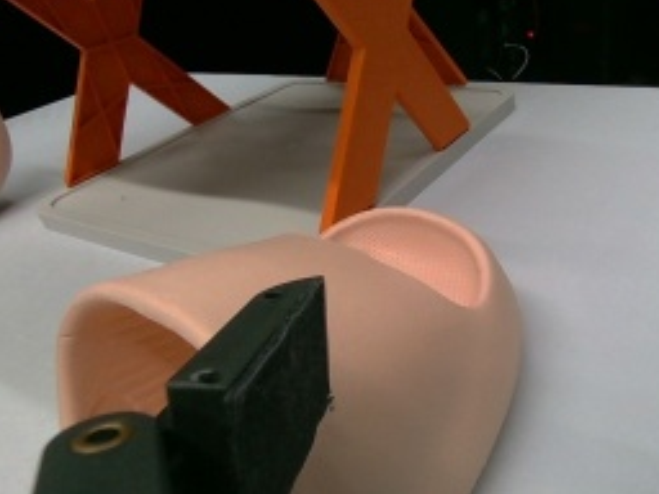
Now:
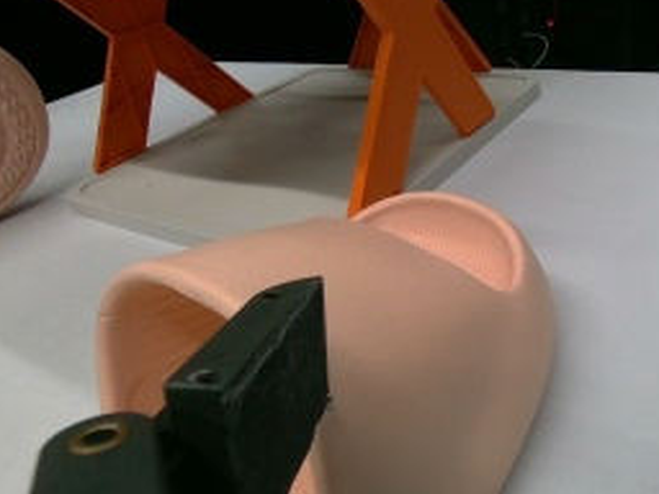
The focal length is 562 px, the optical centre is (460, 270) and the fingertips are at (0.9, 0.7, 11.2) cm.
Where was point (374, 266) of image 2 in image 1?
[344, 282]
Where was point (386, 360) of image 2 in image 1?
[362, 372]
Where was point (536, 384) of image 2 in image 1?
[504, 394]
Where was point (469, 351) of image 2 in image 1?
[434, 366]
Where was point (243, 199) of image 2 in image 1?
[216, 213]
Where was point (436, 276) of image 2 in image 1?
[405, 292]
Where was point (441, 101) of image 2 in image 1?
[414, 115]
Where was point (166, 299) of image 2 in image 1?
[126, 320]
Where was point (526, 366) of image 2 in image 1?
[493, 377]
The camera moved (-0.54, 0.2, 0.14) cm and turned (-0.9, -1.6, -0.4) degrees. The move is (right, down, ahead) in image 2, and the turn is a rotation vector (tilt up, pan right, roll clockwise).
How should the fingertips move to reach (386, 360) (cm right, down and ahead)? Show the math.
In image 1: (362, 372)
Lens distortion: small
Corrected for the turn = (362, 372) rotated by (0.9, 1.6, 0.4) degrees = (378, 362)
Disparity in x = 378 - 386 = -8 px, too small to triangulate
Depth by eye ≈ 12.6 cm
Right of the camera = (x - centre x) × depth / focal length = (386 - 460) × 12.6 / 562 = -1.7 cm
Down from the camera = (y - centre y) × depth / focal length = (360 - 270) × 12.6 / 562 = 2.0 cm
From the fingertips = (right, down, depth) - fingertips = (-1.7, 2.0, 12.6) - (0.9, 0.7, 11.2) = (-2.6, 1.3, 1.4) cm
If I closed now, would that point be between the fingertips? maybe
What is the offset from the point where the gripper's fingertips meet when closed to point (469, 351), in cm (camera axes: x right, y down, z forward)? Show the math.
In image 1: (434, 366)
Lens distortion: small
Corrected for the turn = (434, 366) rotated by (0.9, 1.6, 0.4) degrees = (449, 357)
Disparity in x = 449 - 469 = -20 px
Pixels from centre = 449 - 460 = -11 px
Depth = (focal length × move right - pixels from centre × move ahead) / disparity = (562 × (-0.54) - (-11) × 0.14) / (-20) = (-303.48 - (-1.54)) / (-20) = -301.94 / (-20) = 15.1 cm
Right of the camera = (x - centre x) × depth / focal length = (469 - 460) × 15.1 / 562 = 0.2 cm
Down from the camera = (y - centre y) × depth / focal length = (351 - 270) × 15.1 / 562 = 2.2 cm
From the fingertips = (right, down, depth) - fingertips = (0.2, 2.2, 15.1) - (0.9, 0.7, 11.2) = (-0.7, 1.5, 3.9) cm
If I closed now, would that point be between the fingertips? no
